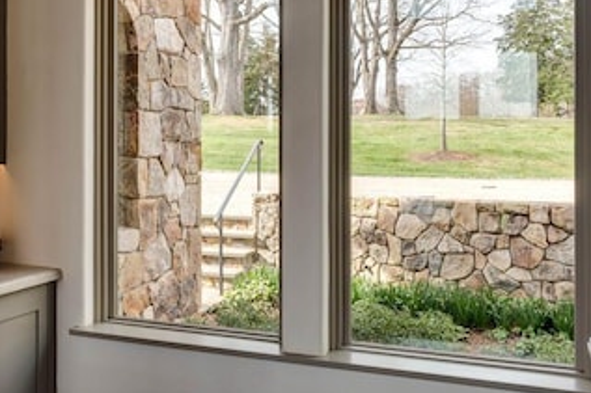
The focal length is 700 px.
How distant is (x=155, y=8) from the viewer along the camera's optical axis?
10.3 ft

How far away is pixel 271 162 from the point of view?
2958mm

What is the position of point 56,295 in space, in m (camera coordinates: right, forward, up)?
(-1.10, 3.15, -0.45)

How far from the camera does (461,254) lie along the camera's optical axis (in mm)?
2778

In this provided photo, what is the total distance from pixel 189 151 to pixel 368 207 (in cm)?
83

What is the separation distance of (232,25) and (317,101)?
1.84ft

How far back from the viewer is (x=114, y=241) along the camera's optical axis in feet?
10.5

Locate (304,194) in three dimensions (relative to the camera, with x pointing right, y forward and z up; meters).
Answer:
(0.03, 2.78, 0.01)

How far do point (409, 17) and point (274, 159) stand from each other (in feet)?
2.53

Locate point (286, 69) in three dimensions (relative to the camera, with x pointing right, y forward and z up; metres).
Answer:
(-0.04, 2.78, 0.50)

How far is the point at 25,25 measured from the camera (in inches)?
123

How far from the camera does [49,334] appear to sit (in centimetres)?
312

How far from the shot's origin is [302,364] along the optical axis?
9.20 ft

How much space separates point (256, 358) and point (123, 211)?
0.93m

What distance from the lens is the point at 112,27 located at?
3156 mm

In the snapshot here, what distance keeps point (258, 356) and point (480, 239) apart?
0.97 m

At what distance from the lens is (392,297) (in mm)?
2869

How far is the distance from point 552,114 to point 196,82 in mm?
1423
